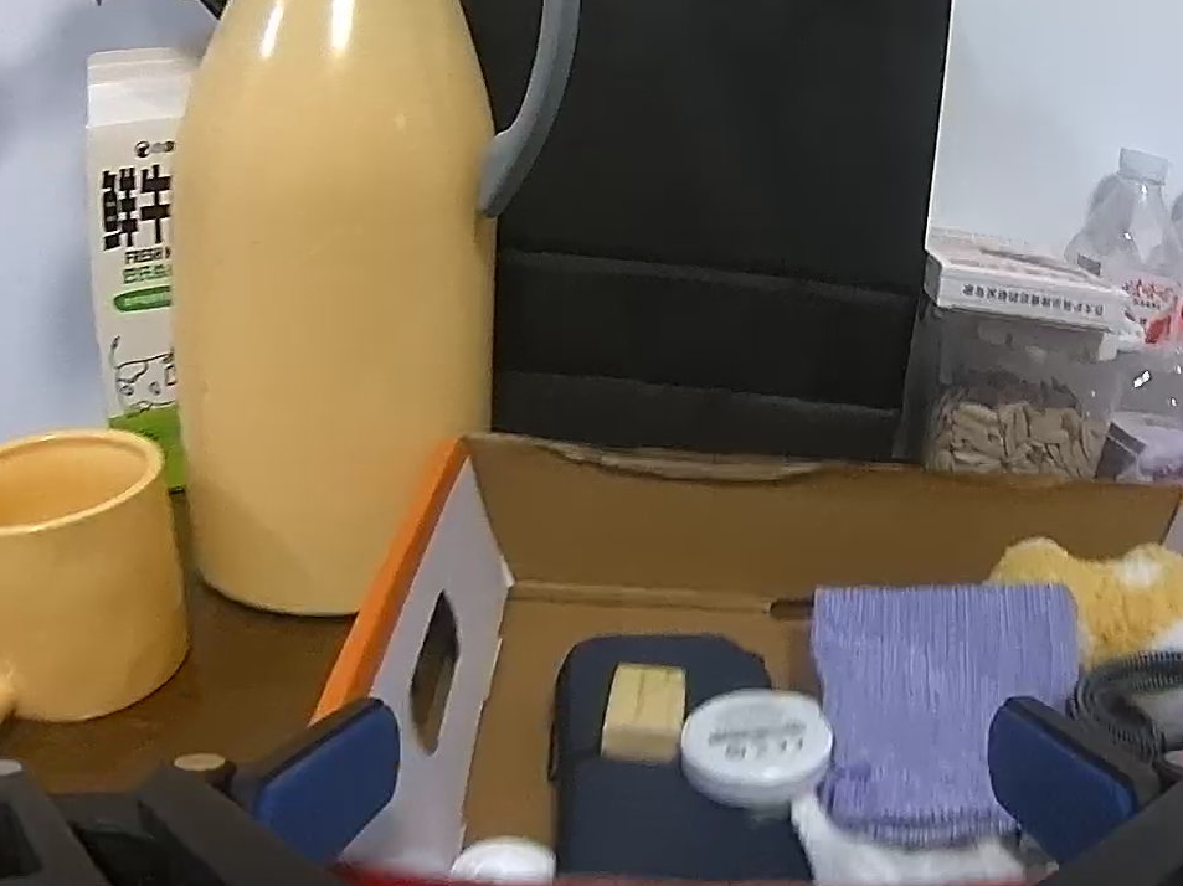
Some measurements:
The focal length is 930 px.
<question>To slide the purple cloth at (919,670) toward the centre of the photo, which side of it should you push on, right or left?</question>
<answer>right</answer>
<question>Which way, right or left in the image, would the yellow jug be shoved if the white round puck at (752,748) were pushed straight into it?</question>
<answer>left</answer>
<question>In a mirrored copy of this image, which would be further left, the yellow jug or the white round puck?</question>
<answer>the white round puck</answer>
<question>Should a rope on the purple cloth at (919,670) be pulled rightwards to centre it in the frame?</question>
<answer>no</answer>
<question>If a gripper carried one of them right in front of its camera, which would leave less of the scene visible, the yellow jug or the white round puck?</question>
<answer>the yellow jug</answer>
